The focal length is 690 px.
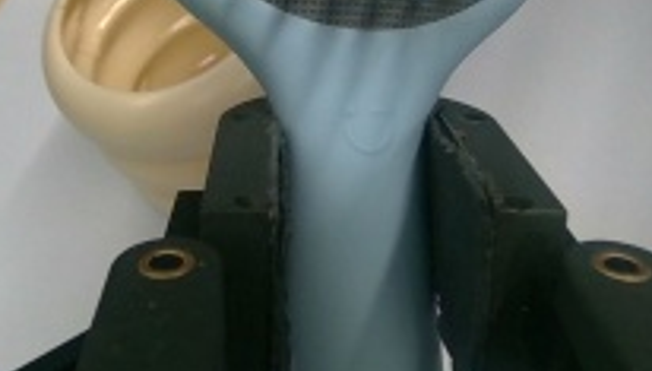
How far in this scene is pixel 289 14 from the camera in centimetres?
9.0

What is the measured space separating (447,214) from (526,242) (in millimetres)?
15

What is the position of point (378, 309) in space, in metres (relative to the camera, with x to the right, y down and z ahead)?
(0.007, 0.016, 0.091)

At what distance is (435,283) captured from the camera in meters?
0.093

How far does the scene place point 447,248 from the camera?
88 millimetres

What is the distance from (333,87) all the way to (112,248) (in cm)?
24.2

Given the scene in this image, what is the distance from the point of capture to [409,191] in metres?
0.093

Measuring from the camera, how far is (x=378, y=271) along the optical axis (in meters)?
0.091

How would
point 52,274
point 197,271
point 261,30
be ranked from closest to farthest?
1. point 197,271
2. point 261,30
3. point 52,274

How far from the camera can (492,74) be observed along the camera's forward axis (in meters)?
0.313

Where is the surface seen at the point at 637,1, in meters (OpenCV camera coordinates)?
(0.144, -0.085, 0.316)

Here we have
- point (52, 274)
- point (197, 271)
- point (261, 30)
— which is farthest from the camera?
point (52, 274)

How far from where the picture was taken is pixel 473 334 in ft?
0.258

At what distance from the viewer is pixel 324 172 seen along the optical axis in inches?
3.61

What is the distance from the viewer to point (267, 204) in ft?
0.248

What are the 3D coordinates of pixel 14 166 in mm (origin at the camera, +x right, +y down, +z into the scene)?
(-156, -9, 337)

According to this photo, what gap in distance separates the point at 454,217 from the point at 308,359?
2.7 cm

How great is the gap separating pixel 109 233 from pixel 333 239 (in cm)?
24.3

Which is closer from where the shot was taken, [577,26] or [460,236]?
[460,236]

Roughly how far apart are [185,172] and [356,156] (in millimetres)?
163

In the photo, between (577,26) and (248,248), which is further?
(577,26)

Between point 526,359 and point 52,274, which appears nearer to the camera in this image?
point 526,359

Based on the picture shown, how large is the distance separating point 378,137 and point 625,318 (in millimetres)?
38
